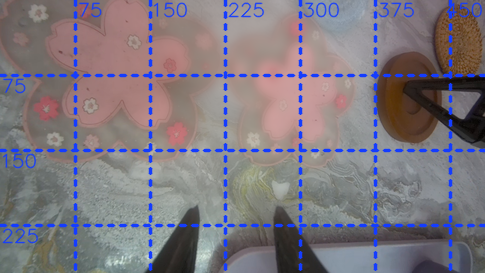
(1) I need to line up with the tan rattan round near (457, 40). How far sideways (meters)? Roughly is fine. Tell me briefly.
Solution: Just about 0.33 m to the right.
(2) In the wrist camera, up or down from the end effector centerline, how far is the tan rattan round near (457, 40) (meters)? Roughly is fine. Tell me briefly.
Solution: 0.05 m up in the tool frame.
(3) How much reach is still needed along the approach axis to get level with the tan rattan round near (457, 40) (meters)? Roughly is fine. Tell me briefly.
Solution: Estimated 0.23 m.
